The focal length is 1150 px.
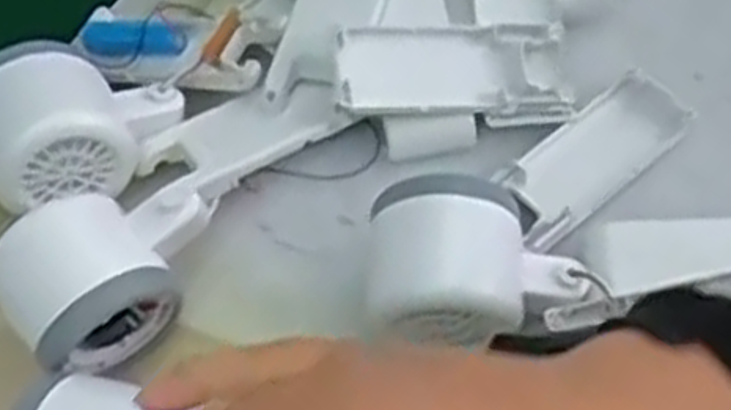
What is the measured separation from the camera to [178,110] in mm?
487

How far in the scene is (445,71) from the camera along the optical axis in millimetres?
487

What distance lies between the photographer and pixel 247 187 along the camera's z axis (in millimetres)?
494

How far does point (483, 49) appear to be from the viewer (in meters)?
0.492

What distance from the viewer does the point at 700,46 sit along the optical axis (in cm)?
50.8

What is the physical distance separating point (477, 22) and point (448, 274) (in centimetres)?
13.2

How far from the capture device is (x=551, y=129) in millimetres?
492

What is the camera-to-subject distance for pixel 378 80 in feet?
1.564

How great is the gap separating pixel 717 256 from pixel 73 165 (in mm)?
260

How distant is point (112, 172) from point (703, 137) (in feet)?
0.801

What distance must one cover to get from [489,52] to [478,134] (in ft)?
0.115

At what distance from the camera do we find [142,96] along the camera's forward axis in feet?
1.606

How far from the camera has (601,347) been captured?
0.312m

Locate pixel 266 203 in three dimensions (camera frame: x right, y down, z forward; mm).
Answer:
(-42, -1, 494)

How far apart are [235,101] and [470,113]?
0.100 metres

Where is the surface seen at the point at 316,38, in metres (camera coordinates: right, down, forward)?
(-0.020, -0.070, 0.490)

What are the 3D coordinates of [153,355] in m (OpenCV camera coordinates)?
(-0.086, 0.061, 0.472)

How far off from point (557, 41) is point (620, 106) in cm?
4.0
